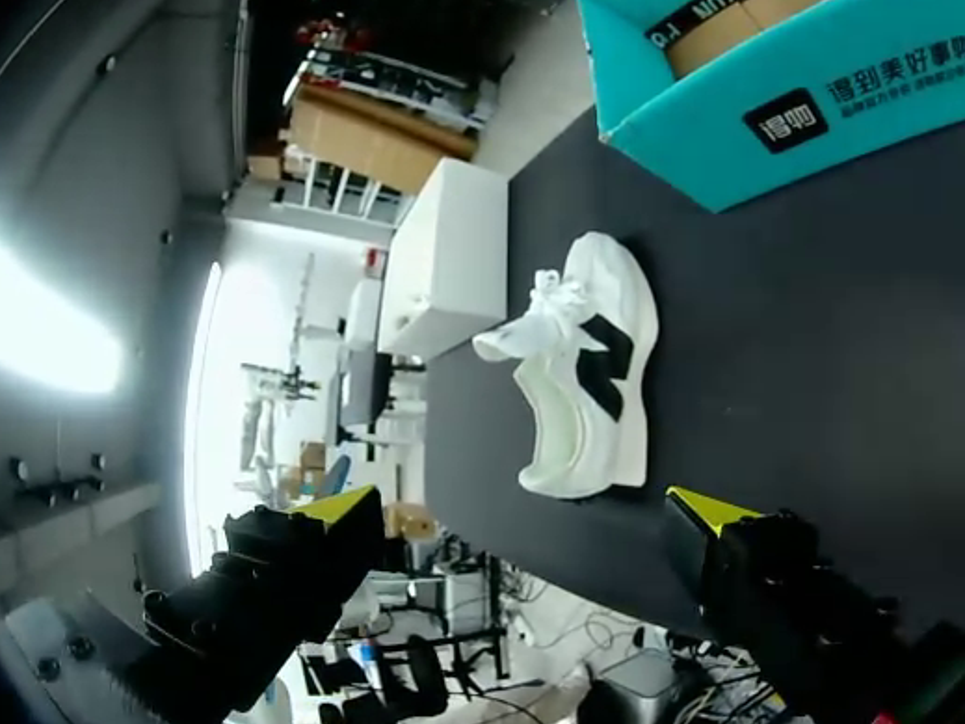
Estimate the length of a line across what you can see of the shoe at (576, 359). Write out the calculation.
Actual span ≈ 23.5 cm
Edge pixels: (547, 273), (618, 482)
Span in pixels = √((618 - 547)² + (482 - 273)²) = 221 px
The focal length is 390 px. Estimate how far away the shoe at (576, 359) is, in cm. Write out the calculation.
Depth = focal length · actual span / span in pixels = 390 · 23.5 / 221 = 41.5 cm
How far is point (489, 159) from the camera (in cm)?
289.3
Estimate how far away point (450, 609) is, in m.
1.72
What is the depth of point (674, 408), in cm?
36.2
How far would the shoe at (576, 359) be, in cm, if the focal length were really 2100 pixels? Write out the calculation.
Depth = focal length · actual span / span in pixels = 2100 · 23.5 / 221 = 223.3 cm
